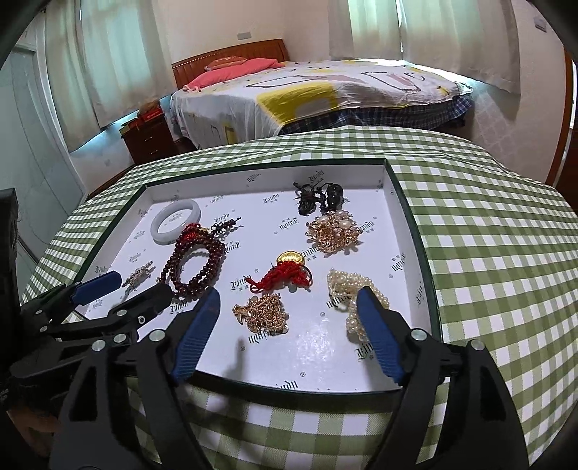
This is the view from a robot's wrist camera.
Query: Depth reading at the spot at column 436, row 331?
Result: Looks like 9.2 cm.
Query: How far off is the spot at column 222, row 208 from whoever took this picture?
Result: It's 25.1 cm away.
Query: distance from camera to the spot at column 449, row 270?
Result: 14.7 cm, roughly.
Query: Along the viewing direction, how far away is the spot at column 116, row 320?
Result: About 8.2 cm.
